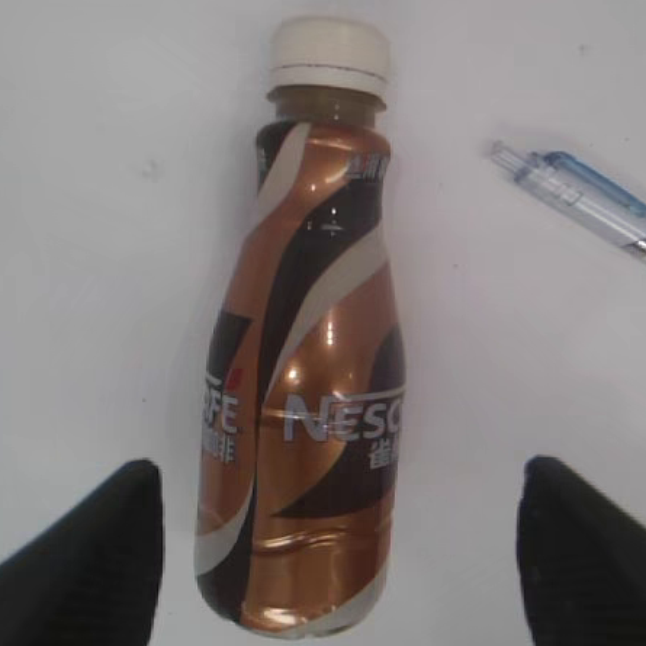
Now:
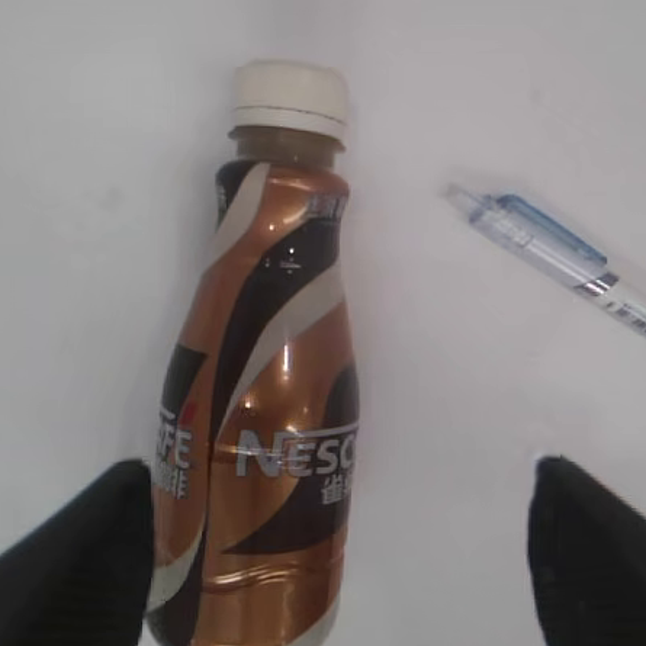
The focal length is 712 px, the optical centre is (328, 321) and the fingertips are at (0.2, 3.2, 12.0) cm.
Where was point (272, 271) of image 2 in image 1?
[315, 234]
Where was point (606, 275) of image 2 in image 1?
out of view
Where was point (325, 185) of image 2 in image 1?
[367, 144]
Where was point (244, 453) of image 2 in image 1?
[291, 417]
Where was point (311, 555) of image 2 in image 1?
[359, 519]
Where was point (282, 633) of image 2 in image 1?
[331, 597]
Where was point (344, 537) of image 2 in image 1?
[392, 503]
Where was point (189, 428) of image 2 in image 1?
[235, 394]
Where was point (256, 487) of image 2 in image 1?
[303, 451]
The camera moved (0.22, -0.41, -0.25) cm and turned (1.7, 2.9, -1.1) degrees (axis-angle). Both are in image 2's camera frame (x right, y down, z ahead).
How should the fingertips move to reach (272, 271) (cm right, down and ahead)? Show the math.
In image 1: (315, 234)
Lens distortion: small
With the camera's turn undone = (315, 234) rotated by (-1.7, -2.9, 1.1) degrees = (280, 255)
Shift in y = 255 - 271 = -16 px
Pixels from centre = 255 - 321 = -66 px
Depth = (focal length · move down - pixels from centre · move ahead) / shift = (712 · (-0.41) - (-66) · (-0.25)) / (-16) = (-291.92 - 16.5) / (-16) = -308.42 / (-16) = 19.3 cm
Right of the camera = (x - centre x) · depth / focal length = (272 - 328) · 19.3 / 712 = -1.5 cm
Down from the camera = (y - centre y) · depth / focal length = (271 - 321) · 19.3 / 712 = -1.4 cm
Offset = (right, down, depth) - fingertips = (-1.5, -1.4, 19.3) - (0.2, 3.2, 12.0) = (-1.7, -4.6, 7.3) cm
Would the fingertips close on that exact spot? no
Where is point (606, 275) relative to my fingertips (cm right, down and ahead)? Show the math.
In image 1: out of view, so can't triangulate
Depth by eye ≈ 23.6 cm
Right of the camera = (x - centre x) · depth / focal length = (606 - 328) · 23.6 / 712 = 9.2 cm
Down from the camera = (y - centre y) · depth / focal length = (275 - 321) · 23.6 / 712 = -1.5 cm
Offset = (right, down, depth) - fingertips = (9.2, -1.5, 23.6) - (0.2, 3.2, 12.0) = (9.0, -4.7, 11.6) cm
Would the fingertips close on that exact spot? no
